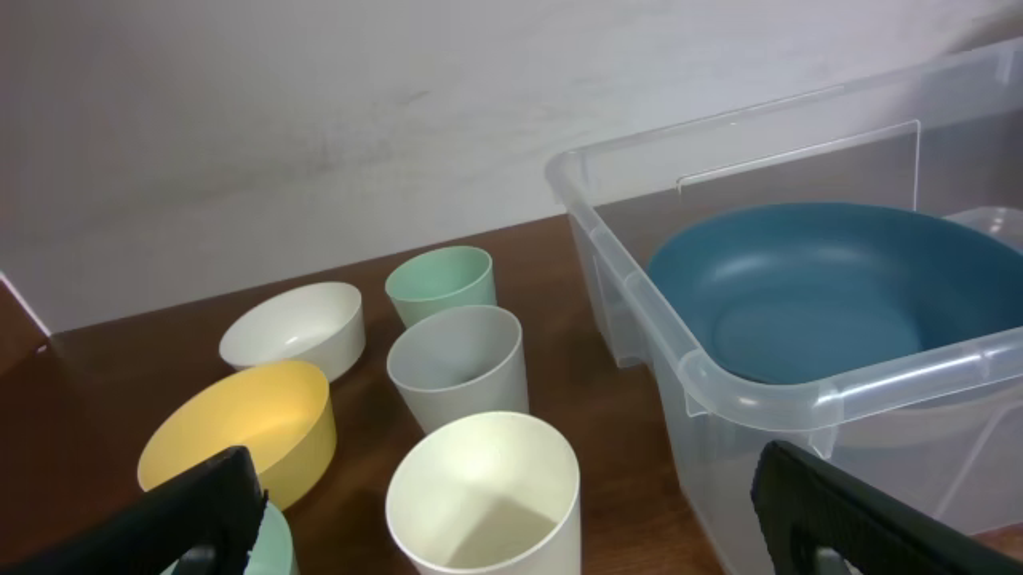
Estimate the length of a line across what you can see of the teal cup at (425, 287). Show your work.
Real size ~ 7.6 cm
Edge pixels: (389, 297), (491, 270)
Size in the image = sqrt((491 - 389)**2 + (297 - 270)**2) = 106 px
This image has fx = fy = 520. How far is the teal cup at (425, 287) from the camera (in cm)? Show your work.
Depth = focal length * real size / size in the image = 520 * 7.6 / 106 = 37.3 cm
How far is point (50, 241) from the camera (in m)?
0.59
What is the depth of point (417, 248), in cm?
63.3
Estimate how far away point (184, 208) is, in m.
0.58
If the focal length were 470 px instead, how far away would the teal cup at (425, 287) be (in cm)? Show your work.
Depth = focal length * real size / size in the image = 470 * 7.6 / 106 = 33.7 cm
